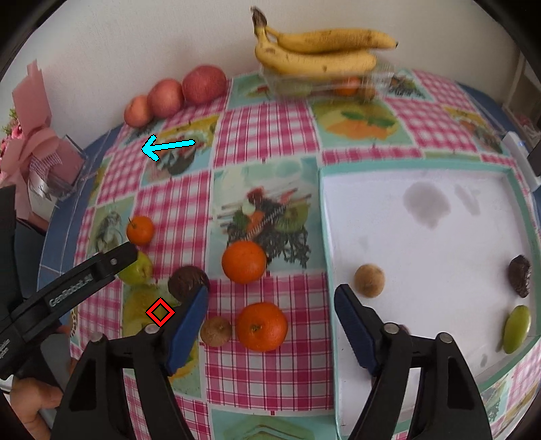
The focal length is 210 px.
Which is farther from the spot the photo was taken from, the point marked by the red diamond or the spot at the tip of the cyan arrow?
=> The spot at the tip of the cyan arrow.
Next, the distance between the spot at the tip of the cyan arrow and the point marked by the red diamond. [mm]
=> 260 mm.
